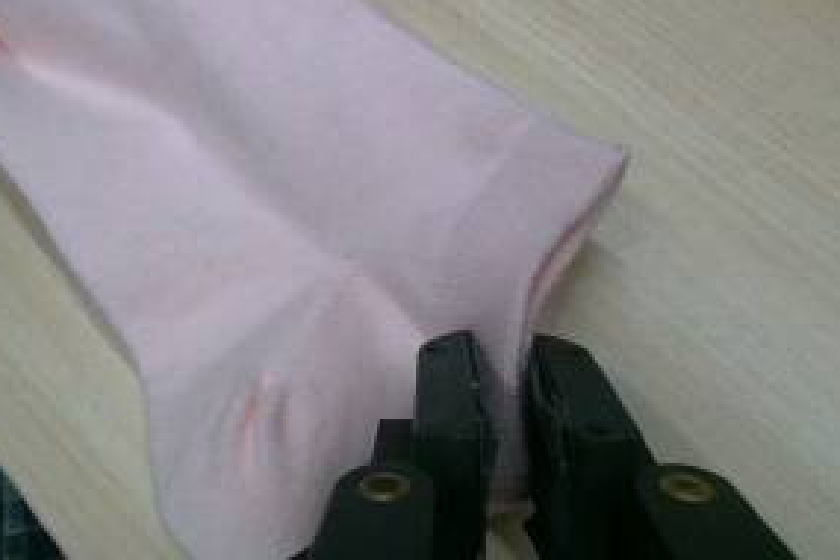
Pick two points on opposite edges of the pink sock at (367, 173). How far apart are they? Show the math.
Real size ≈ 7.7 cm
Edge pixels: (99, 305), (514, 102)
Size in the image = √((514 − 99)² + (305 − 102)²) = 462 px
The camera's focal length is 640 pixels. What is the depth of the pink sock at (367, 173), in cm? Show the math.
Depth = focal length × real size / size in the image = 640 × 7.7 / 462 = 10.7 cm
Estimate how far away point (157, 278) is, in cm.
10.7
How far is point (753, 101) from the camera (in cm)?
12.8
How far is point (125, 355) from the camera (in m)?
0.122
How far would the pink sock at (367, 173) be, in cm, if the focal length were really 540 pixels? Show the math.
Depth = focal length × real size / size in the image = 540 × 7.7 / 462 = 9.0 cm
